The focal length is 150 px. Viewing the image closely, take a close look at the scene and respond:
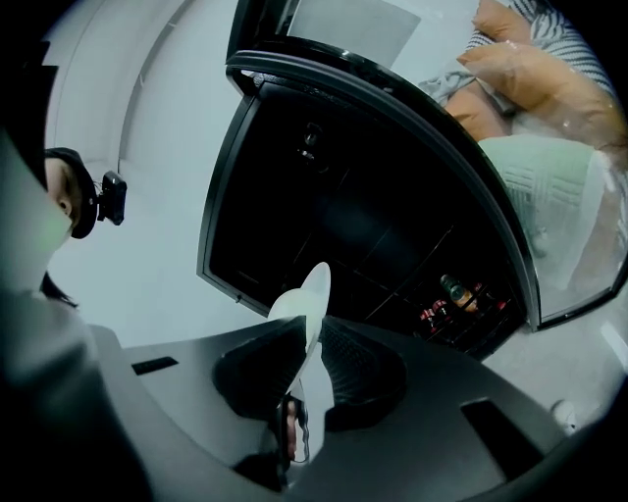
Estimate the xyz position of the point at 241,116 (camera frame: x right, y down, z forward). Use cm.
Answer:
(-8.6, -15.6, 13.1)

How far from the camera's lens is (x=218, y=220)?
191 mm

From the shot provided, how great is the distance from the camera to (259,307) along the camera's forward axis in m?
0.265

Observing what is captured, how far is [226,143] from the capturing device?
0.147 meters

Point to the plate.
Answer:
(312,300)

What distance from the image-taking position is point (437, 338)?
0.408 metres

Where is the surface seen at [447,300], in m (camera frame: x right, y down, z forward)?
(0.489, 0.196, 0.416)

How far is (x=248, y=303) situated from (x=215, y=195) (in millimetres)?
202

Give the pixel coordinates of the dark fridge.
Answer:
(373, 216)

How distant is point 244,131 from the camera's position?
0.141m

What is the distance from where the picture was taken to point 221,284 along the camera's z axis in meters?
0.255

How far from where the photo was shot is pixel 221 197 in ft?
0.577

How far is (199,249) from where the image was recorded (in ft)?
0.712

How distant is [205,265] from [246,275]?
3.40 inches
